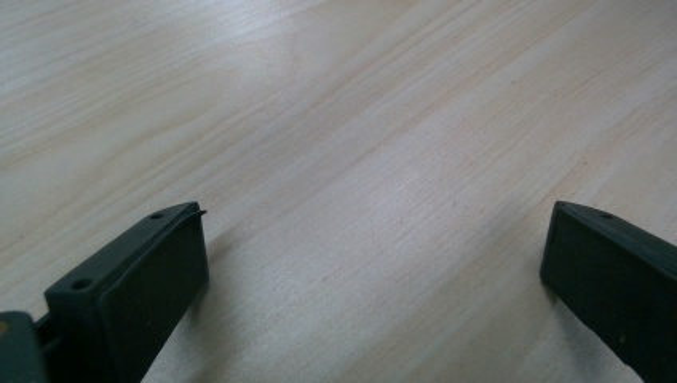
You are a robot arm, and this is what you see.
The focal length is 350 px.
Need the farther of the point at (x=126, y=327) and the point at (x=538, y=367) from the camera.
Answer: the point at (x=538, y=367)
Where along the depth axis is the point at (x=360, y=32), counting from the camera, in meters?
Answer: approx. 0.144 m
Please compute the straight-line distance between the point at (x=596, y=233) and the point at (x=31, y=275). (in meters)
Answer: approx. 0.143 m
